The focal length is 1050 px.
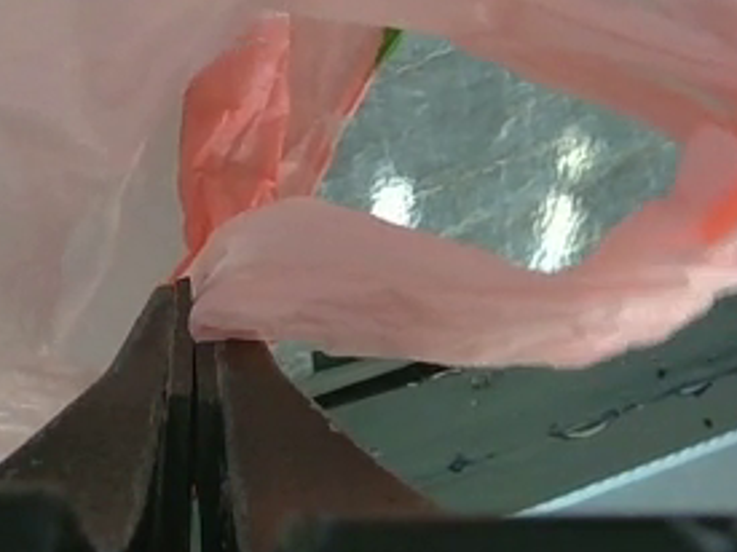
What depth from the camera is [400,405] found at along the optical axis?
1.520ft

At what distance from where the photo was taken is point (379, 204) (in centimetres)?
38.5

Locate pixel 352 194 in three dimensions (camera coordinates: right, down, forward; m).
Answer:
(-0.006, -0.029, 0.374)

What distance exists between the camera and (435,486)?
510 mm

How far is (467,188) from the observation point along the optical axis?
0.405 m

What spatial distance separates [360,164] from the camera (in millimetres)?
368

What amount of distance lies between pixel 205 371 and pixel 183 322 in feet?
0.060

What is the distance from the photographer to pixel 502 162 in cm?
40.6

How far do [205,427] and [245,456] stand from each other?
0.011 m

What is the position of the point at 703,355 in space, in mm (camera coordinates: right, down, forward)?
(168, 39, 570)

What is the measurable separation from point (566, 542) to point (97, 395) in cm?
7.3

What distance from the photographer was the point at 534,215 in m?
0.435

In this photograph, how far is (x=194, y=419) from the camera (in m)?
0.099

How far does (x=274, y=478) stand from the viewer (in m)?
0.084

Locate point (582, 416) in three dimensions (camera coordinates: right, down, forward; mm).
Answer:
(102, 67, 542)
